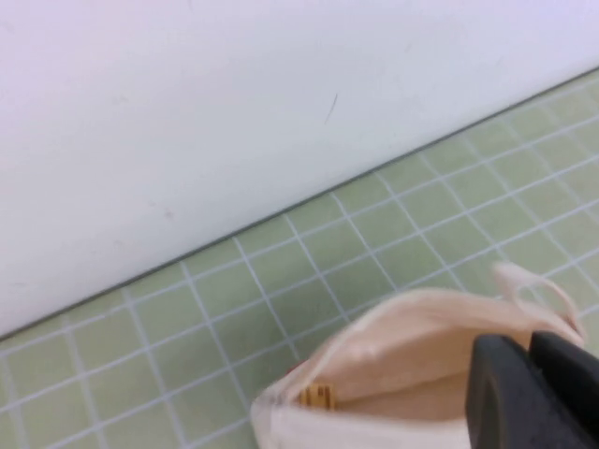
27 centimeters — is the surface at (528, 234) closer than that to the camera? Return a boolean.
False
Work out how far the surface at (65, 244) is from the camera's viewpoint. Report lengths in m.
Somewhere near 0.365 meters.
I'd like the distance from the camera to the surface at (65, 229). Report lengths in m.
It's roughly 0.355 meters from the lens.
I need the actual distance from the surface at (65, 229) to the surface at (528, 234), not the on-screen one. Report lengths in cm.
Estimated: 36.2 centimeters.
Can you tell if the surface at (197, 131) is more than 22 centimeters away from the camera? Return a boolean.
True
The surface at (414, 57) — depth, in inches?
I'd say 15.9 inches.
